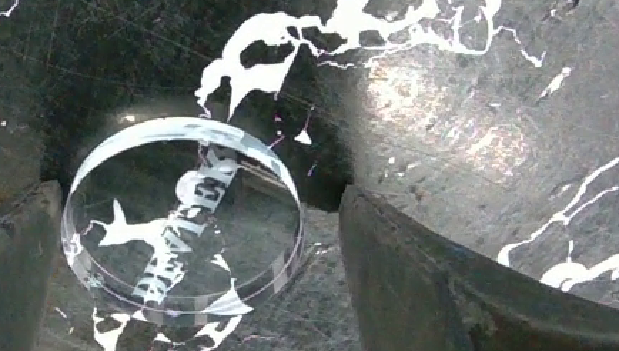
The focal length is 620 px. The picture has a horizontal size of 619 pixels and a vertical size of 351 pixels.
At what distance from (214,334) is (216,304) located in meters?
0.018

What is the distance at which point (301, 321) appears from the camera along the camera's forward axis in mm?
177

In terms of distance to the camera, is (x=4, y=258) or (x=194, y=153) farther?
(x=194, y=153)

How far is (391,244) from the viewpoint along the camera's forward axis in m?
0.115

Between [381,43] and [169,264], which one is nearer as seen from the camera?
[381,43]

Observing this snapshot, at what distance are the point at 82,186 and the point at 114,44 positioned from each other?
3.6cm

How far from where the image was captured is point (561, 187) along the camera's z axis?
16.2 centimetres

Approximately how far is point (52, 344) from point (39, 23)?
3.84 inches

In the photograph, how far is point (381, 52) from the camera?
0.134 metres

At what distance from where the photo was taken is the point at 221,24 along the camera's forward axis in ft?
0.409

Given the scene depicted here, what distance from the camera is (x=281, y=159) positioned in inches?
5.74

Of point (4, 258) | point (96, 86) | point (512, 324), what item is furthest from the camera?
point (96, 86)

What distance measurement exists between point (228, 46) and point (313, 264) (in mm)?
66

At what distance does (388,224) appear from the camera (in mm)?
118

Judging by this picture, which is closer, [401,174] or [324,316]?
[401,174]

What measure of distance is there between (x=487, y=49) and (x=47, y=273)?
0.111m

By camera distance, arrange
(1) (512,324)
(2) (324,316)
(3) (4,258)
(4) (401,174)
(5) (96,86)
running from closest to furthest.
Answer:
(1) (512,324) → (3) (4,258) → (5) (96,86) → (4) (401,174) → (2) (324,316)

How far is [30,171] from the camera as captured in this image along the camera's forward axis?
0.138 meters

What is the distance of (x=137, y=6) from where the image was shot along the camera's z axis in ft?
0.393

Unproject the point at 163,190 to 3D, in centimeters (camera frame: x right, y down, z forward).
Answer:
(-3.4, 0.4, 14.3)

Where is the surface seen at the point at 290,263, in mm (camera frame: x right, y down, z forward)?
(-5, 22, 160)

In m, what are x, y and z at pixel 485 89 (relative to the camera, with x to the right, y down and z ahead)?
(0.038, -0.019, 0.143)

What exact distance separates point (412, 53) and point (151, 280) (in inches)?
3.32
